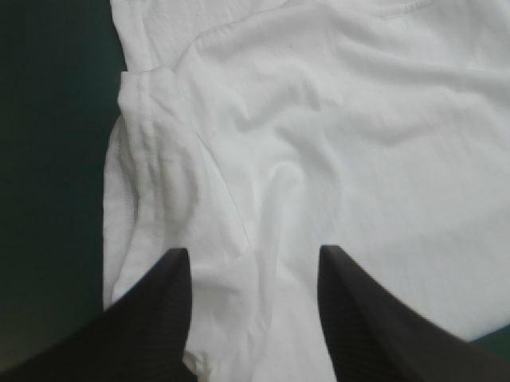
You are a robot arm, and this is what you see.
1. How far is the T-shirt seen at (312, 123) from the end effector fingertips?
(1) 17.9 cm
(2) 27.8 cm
1
